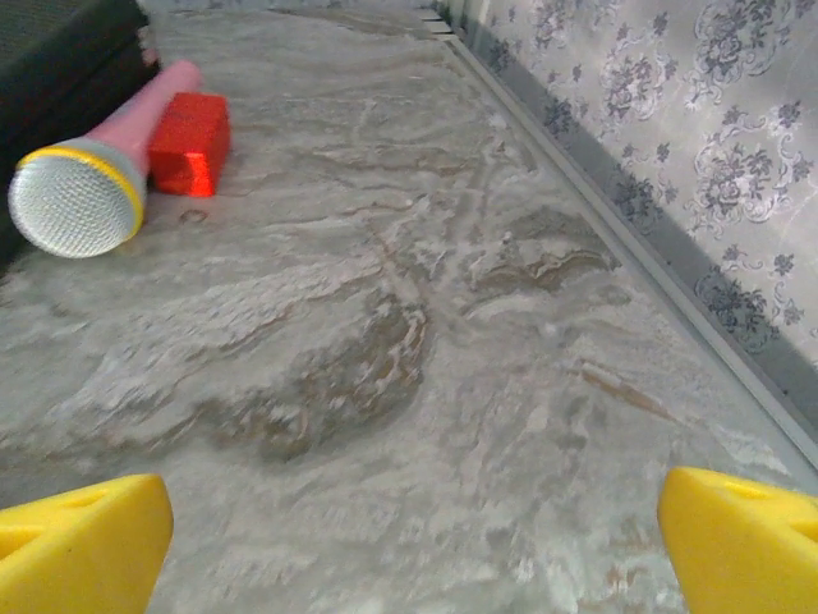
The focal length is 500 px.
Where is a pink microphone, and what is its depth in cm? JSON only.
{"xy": [95, 178], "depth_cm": 22.1}
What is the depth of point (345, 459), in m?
0.202
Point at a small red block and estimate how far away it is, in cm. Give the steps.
Position in the image: (189, 143)
Opposite edges: (151, 139), (227, 148)
Size in pixels = √((227 − 151)² + (148 − 139)²) = 77 px
Physical size ≈ 4.3 cm
Depth = focal length × physical size ÷ size in pixels = 500 × 4.3 ÷ 77 = 27.9 cm
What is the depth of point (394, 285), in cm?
26.3
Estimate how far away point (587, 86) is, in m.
0.420
